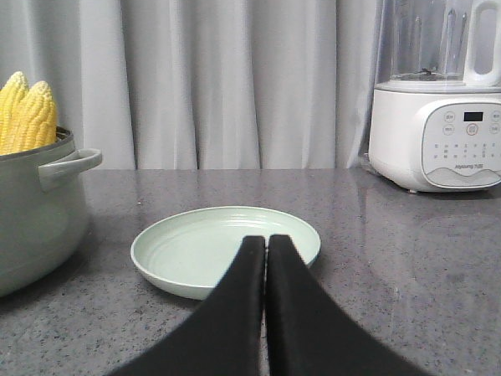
Query: Does dragging the bright yellow husked corn cob leftward take it away from the middle of the image?
Result: yes
Query: Should the operator aim the camera further right or left to push the bright yellow husked corn cob out of the frame sooner?
Result: right
